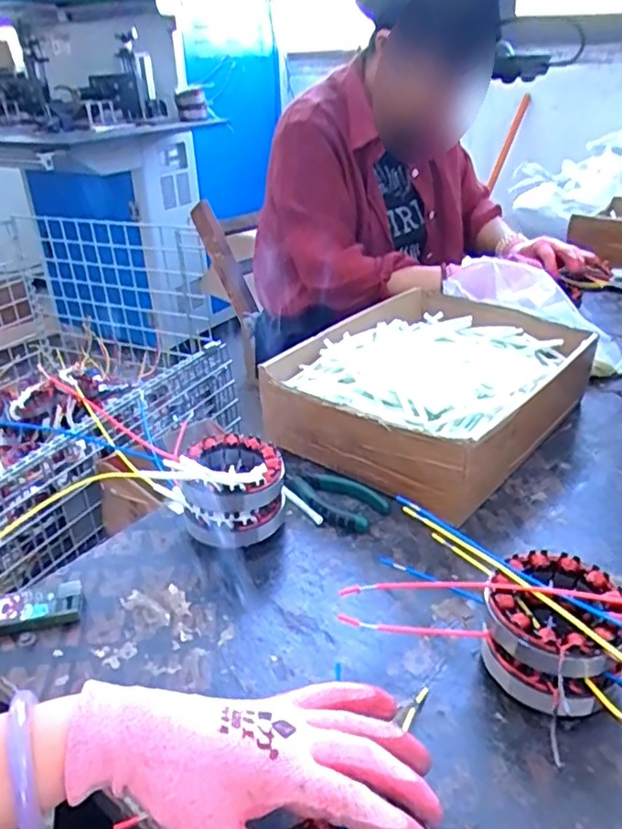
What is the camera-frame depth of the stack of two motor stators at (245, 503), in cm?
55.7
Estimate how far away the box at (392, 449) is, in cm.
70.5
